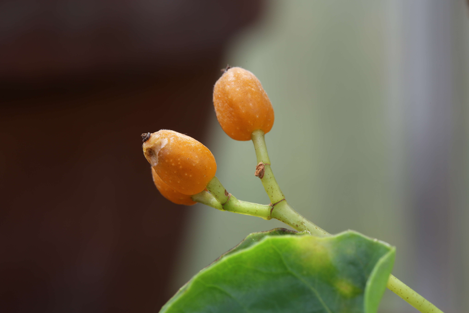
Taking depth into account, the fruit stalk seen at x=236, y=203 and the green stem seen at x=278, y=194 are 7 mm apart.
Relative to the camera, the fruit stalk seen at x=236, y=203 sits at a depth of 65 mm.
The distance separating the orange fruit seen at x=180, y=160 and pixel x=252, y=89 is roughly 19 mm.
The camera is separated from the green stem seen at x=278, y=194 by 65 mm.
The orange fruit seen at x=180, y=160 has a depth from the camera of 57 mm.
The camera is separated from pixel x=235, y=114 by 66 mm.
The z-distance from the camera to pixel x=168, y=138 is 57 mm.
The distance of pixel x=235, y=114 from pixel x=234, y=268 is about 27 mm.
